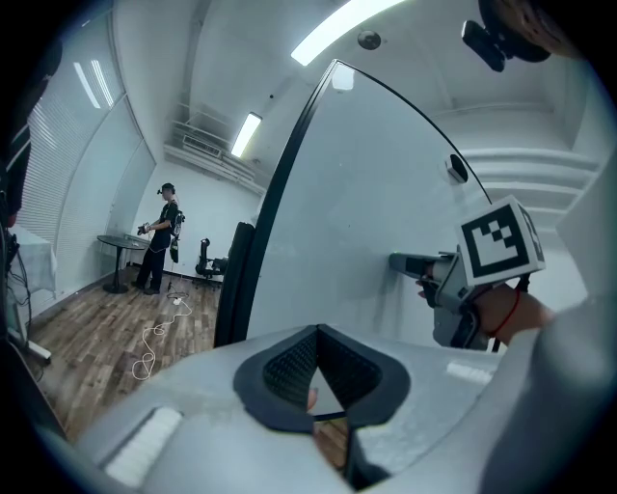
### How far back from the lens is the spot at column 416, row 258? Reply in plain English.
The spot at column 416, row 258 lies at roughly 168 mm from the camera.

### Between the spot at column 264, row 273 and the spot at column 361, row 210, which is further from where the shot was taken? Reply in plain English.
For the spot at column 361, row 210 versus the spot at column 264, row 273, the deeper object is the spot at column 361, row 210.

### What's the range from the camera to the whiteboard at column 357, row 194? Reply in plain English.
The photo places the whiteboard at column 357, row 194 at a depth of 223 mm.

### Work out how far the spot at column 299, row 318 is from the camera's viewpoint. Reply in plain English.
Measured from the camera, the spot at column 299, row 318 is 188 mm away.

